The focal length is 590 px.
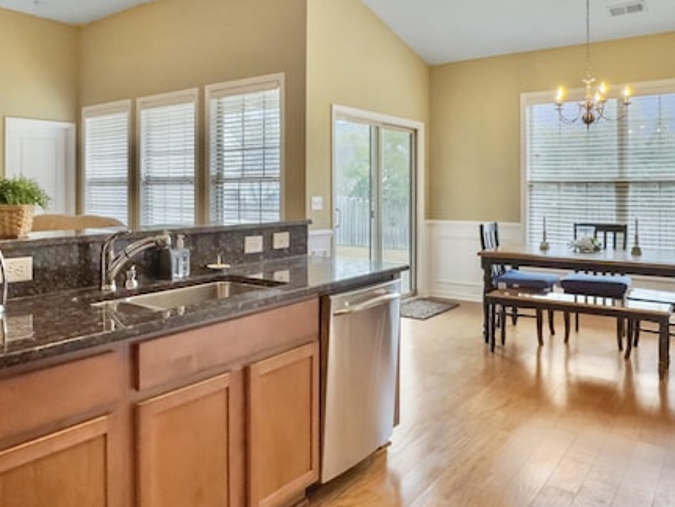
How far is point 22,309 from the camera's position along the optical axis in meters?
1.80

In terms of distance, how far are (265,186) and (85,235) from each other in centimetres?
312

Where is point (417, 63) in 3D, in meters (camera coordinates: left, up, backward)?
(-0.91, 2.20, -6.73)

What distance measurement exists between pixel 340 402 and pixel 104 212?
5.04 m

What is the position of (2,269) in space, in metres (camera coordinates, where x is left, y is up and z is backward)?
(1.04, -0.05, -1.76)

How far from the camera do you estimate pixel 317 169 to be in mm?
5088

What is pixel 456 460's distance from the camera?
293 centimetres

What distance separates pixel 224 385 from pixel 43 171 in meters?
5.50

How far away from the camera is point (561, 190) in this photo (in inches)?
253

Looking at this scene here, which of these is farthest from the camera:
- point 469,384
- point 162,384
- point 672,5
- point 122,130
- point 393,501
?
point 122,130

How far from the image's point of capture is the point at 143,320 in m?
1.69

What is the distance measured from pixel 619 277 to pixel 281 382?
4251 mm

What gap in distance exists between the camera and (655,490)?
2707mm

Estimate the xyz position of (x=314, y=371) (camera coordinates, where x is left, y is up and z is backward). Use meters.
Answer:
(0.10, -0.47, -2.39)

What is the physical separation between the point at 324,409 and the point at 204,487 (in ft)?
2.21

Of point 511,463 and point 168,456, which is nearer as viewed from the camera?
point 168,456

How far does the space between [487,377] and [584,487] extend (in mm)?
1471

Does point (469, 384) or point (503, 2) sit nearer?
point (469, 384)

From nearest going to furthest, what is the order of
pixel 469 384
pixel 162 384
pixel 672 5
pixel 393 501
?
pixel 162 384
pixel 393 501
pixel 469 384
pixel 672 5

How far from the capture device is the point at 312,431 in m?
2.41

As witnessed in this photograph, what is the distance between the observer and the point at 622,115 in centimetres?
603

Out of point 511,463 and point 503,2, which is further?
point 503,2

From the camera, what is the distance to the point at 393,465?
2868mm
